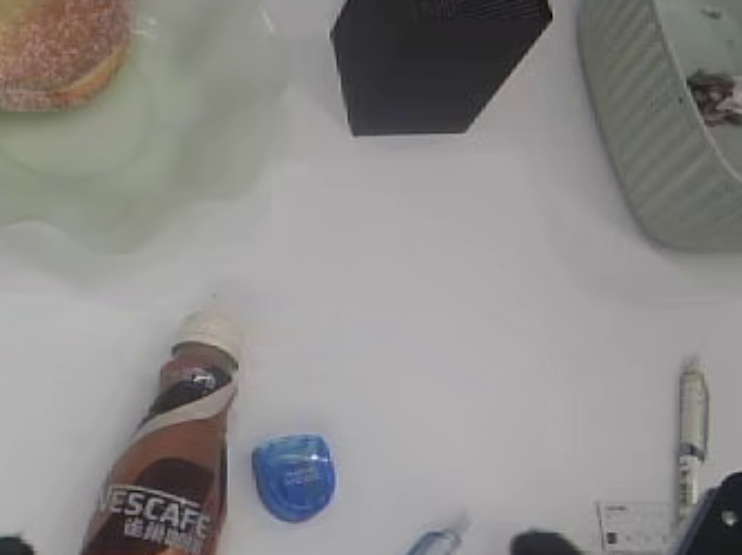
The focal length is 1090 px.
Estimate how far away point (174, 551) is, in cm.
45.6
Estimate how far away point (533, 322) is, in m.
0.602
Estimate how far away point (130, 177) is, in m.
0.576
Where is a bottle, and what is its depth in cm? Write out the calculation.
Location: (150, 544)
Endpoints: (107, 477), (224, 507)
Span in pixels = √((224 - 107)² + (507 - 477)²) = 121 px
Actual span ≈ 5.2 cm
Distance = focal length × actual span / span in pixels = 1090 × 5.2 / 121 = 46.8 cm
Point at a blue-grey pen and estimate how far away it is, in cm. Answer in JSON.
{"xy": [437, 544], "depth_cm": 53.5}
